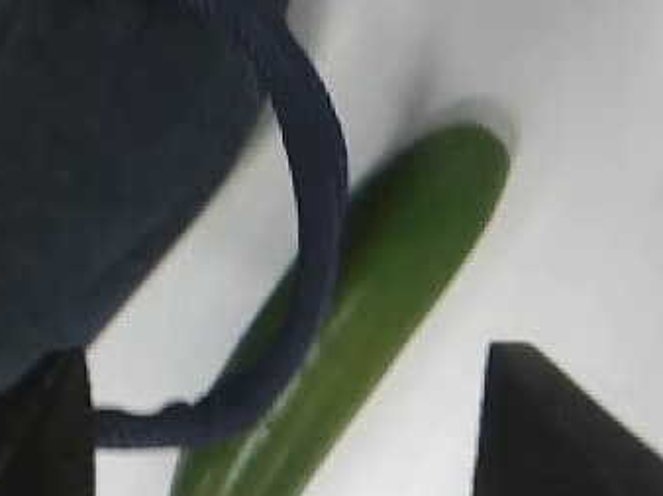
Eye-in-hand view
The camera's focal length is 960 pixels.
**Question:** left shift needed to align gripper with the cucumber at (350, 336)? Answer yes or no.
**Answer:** no

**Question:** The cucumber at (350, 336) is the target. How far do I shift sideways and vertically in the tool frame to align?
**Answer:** right: 2.5 cm, down: 9.4 cm

